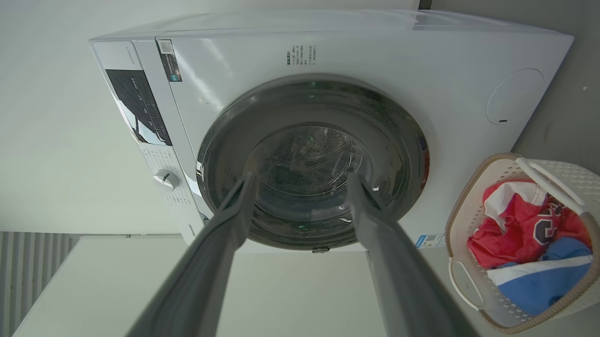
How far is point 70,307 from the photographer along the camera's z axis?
3.688ft

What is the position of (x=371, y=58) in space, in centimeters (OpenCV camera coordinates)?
(12.0, -17.3, 37.2)

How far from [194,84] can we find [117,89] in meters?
0.154

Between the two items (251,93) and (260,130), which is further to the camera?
(260,130)

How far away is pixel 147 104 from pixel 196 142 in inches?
4.24

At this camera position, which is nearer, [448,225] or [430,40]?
[430,40]

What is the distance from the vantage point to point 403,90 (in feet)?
1.328

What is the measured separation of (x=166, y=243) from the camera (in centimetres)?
143.5

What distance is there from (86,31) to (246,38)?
0.820m

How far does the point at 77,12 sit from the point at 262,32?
0.834m

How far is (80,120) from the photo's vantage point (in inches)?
38.61

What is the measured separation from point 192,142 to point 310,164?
0.867 ft

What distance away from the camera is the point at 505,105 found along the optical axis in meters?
0.427

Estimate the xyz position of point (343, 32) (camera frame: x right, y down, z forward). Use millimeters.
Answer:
(71, -203, 351)

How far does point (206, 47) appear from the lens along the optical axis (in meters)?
0.360

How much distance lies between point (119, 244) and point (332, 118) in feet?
5.475

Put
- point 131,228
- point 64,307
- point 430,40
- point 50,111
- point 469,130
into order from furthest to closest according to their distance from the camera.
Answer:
point 131,228 → point 64,307 → point 50,111 → point 469,130 → point 430,40

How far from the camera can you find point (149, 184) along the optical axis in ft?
3.943

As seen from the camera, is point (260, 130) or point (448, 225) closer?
point (260, 130)

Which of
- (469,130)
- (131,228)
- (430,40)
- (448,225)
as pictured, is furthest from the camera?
(131,228)

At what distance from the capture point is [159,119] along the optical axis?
1.459 feet

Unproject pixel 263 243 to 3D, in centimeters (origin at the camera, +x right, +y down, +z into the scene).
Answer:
(-9.2, 21.3, 62.6)

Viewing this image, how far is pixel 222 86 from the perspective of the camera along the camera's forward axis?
397 mm
